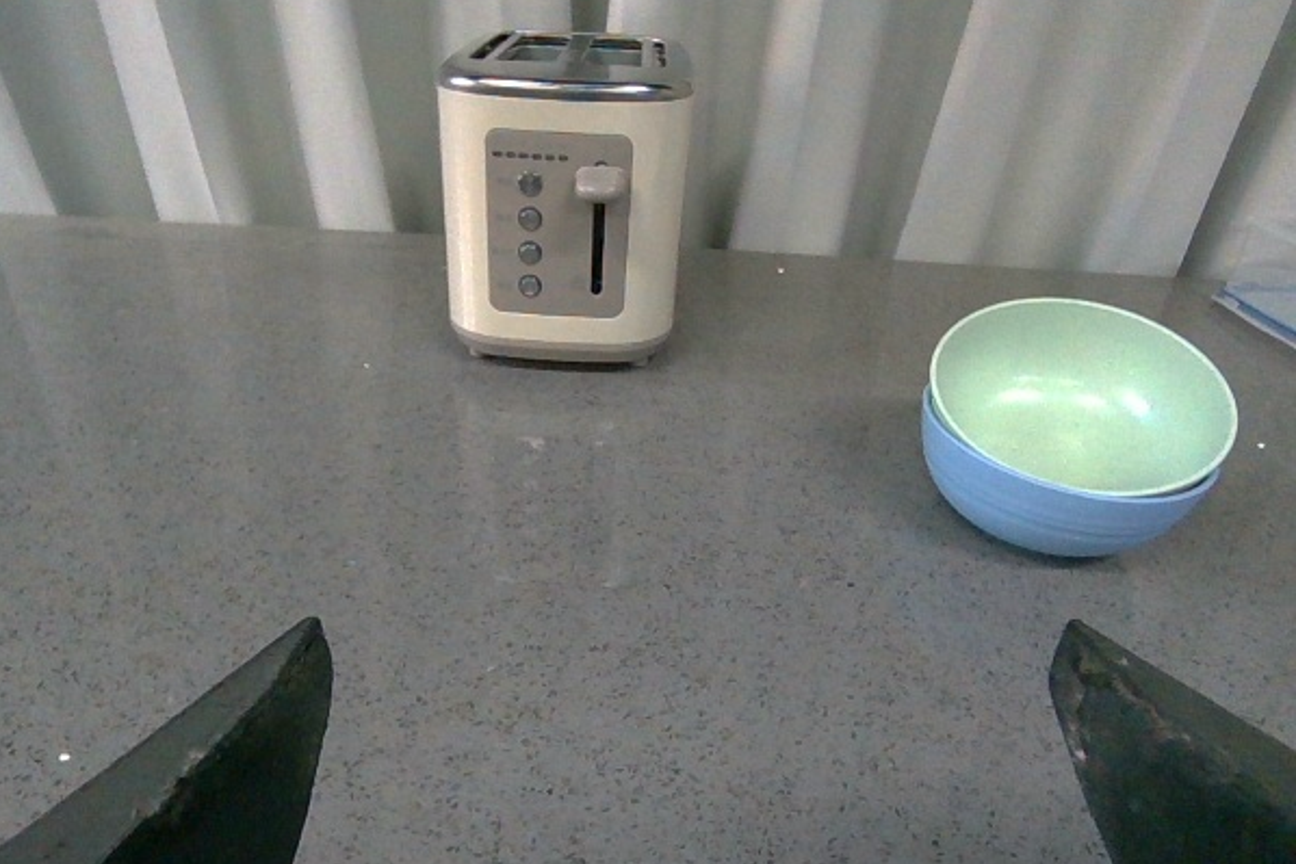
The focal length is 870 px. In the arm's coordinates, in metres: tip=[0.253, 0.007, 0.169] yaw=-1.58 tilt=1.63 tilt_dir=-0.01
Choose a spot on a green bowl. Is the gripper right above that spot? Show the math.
Green bowl: at (1086, 397)
Spot straight below the gripper: below the image
Error right in the image ~ 0.255 m
Error up in the image ~ 0.348 m
Image right, in the arm's axes = (cos(yaw), sin(yaw)) = (cos(-1.58), sin(-1.58)) = (-0.009, -1.000)
Image up, in the arm's axes = (-sin(yaw), cos(yaw)) = (1.000, -0.009)
Move = error right * image right + error up * image up = 0.255 * (-0.009, -1.000) + 0.348 * (1.000, -0.009) = (0.346, -0.258) m
Target = tip + move = (0.253, 0.007) + (0.346, -0.258) = (0.599, -0.251) m
Distance to move = sqrt(0.346**2 + (-0.258)**2) = 0.432 m
Lined up (within 0.02 m)? 0.432 >= 0.02, so no
